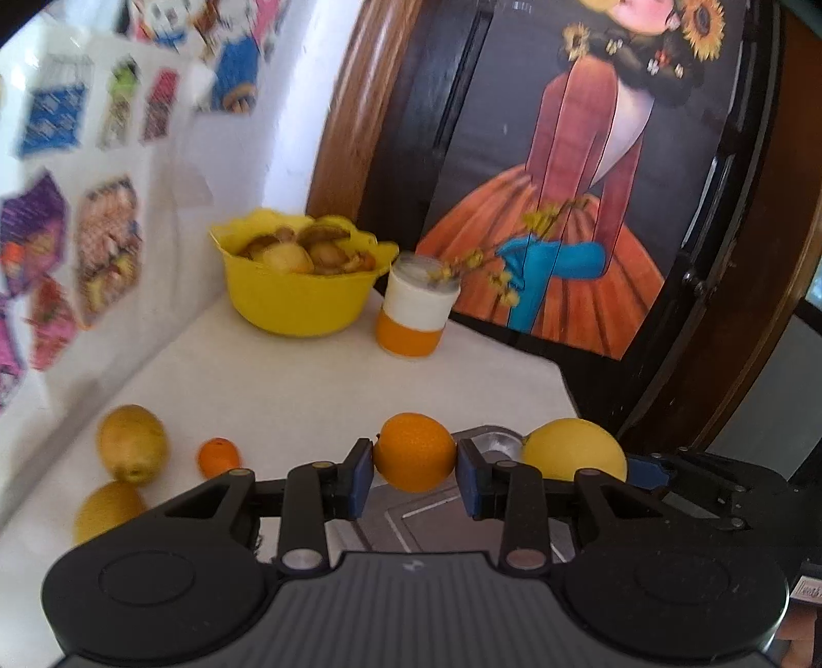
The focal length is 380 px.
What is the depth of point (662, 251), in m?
0.732
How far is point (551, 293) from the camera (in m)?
0.795
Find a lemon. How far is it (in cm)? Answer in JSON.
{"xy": [563, 446], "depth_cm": 18.1}
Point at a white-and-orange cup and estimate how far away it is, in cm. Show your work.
Position in the image: (412, 318)
Opposite edges: (405, 355), (431, 258)
Size in pixels = √((431 - 405)² + (355 - 258)²) = 100 px
Physical size ≈ 11.5 cm
Depth = focal length · physical size / size in pixels = 380 · 11.5 / 100 = 43.7 cm
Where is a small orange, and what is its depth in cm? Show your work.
Position in the image: (415, 450)
Opposite edges: (400, 489), (430, 417)
Size in pixels = √((430 - 400)² + (489 - 417)²) = 78 px
Physical size ≈ 3.1 cm
Depth = focal length · physical size / size in pixels = 380 · 3.1 / 78 = 15.1 cm
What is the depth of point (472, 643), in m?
0.039
